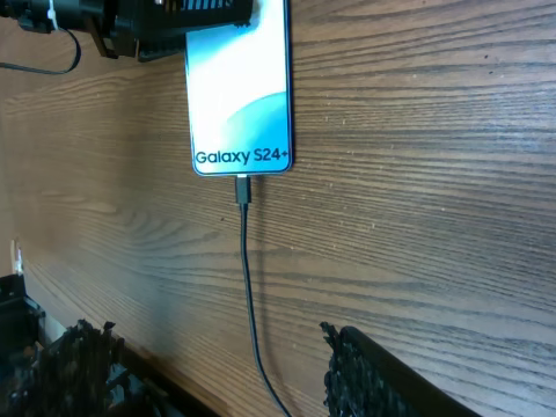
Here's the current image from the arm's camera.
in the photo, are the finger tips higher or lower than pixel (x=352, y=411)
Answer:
The finger tips are higher in the photo.
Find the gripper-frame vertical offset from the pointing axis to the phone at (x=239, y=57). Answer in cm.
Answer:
Go 5.7 cm up.
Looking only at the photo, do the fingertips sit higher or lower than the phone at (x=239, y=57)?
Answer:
In the photo, the fingertips appear lower than the phone at (x=239, y=57).
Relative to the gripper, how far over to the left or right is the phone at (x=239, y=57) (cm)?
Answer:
About 1.0 cm to the right.
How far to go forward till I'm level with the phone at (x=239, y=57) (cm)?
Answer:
Approx. 22.5 cm.
